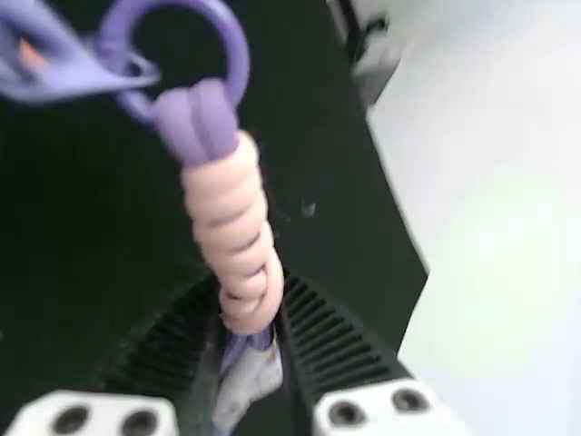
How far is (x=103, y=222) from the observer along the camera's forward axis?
26.6cm

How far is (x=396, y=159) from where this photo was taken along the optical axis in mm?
1130

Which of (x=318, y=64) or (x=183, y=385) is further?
(x=318, y=64)

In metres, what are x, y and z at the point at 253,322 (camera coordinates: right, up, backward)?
(-0.008, -0.028, -0.106)

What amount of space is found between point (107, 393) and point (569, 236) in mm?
821

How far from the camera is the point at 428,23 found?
1599 mm

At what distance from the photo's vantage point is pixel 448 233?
84.8 centimetres

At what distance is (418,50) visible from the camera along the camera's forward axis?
1.55 meters

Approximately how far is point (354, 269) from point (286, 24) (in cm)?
28.5

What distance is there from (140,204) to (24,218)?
0.07 meters

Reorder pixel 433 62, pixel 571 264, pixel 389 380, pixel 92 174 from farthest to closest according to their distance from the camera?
pixel 433 62, pixel 571 264, pixel 92 174, pixel 389 380

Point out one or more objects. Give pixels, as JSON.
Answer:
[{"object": "pink spiral zip charm", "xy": [238, 245]}, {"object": "purple ring", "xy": [181, 40]}]

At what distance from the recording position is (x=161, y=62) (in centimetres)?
30.4

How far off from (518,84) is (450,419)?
124.3 cm

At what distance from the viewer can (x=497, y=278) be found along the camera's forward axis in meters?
0.72

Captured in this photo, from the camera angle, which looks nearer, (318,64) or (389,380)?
(389,380)

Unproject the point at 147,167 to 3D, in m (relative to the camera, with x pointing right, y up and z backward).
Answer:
(-0.097, 0.033, -0.291)

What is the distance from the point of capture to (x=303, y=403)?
3.28 inches
